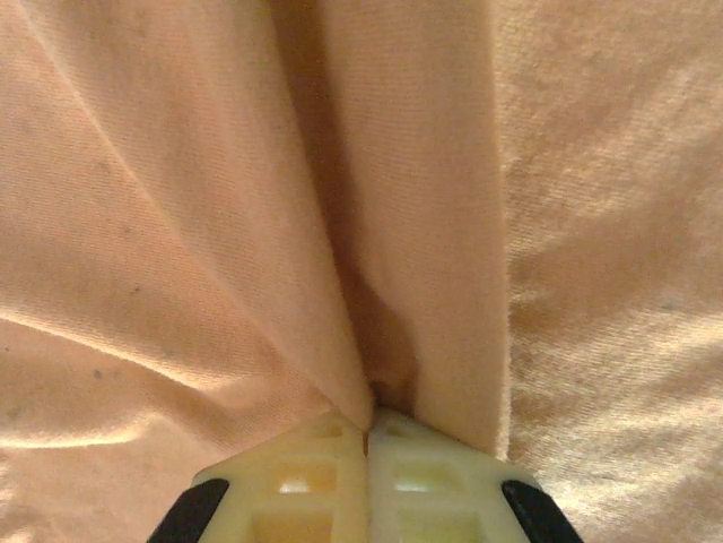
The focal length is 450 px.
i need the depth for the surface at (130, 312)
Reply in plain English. From the lens, the surface at (130, 312) is about 3.6 in away.
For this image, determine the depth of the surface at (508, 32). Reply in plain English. From the viewpoint of this photo, the surface at (508, 32) is 2.5 in away.
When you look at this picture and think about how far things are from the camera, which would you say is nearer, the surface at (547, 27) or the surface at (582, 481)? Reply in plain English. Between the surface at (547, 27) and the surface at (582, 481), the one more in the foreground is the surface at (547, 27).
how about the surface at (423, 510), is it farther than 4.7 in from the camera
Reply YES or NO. NO
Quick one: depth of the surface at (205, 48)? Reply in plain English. Along the camera's viewing axis, the surface at (205, 48) is 2.7 in out.
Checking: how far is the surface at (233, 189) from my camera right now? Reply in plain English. The z-distance from the camera to the surface at (233, 189) is 3.0 in.
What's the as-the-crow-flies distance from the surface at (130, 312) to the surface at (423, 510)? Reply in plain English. The direct distance between the surface at (130, 312) and the surface at (423, 510) works out to 2.7 in.
